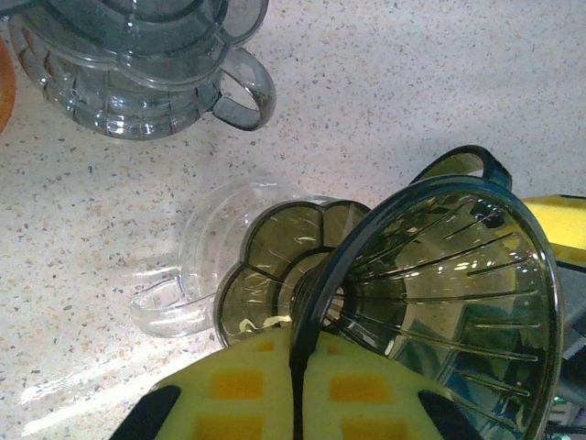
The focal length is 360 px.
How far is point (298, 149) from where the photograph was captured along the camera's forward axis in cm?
26.8

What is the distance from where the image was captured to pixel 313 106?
0.27 meters

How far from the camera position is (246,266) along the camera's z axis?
142mm

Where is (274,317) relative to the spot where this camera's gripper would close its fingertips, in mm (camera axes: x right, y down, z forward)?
(-9, 5, 51)

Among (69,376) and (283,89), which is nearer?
(69,376)

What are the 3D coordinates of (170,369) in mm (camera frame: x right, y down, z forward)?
(-80, 99, 233)

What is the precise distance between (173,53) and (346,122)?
0.575ft

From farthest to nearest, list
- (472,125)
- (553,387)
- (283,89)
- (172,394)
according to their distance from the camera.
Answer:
(472,125)
(283,89)
(553,387)
(172,394)

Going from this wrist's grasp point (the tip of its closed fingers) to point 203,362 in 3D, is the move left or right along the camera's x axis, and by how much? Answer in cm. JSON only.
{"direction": "left", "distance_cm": 1.9}

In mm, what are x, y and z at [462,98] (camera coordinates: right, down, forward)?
(163, -116, 340)

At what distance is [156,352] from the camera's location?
228 millimetres

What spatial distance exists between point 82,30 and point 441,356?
17.9cm

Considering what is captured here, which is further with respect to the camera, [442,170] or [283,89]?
[283,89]

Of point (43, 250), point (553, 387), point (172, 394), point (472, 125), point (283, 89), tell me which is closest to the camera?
point (172, 394)

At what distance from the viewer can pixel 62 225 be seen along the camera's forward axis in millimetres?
205

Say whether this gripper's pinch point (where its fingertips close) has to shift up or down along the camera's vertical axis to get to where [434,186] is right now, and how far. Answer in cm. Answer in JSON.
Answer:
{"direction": "up", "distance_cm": 4.3}

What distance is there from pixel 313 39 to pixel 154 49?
0.17 meters

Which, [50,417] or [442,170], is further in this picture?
[50,417]

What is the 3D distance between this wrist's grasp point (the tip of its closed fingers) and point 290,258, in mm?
56

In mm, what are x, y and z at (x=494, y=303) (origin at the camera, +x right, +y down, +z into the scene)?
(76, 32, 132)

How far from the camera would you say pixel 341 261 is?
8.1cm

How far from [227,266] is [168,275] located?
3.9 centimetres

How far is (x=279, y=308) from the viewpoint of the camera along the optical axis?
0.475ft

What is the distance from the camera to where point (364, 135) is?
29.4 centimetres

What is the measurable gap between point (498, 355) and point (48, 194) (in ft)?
0.78

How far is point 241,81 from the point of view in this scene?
0.16 m

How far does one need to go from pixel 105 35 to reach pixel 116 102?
0.177 feet
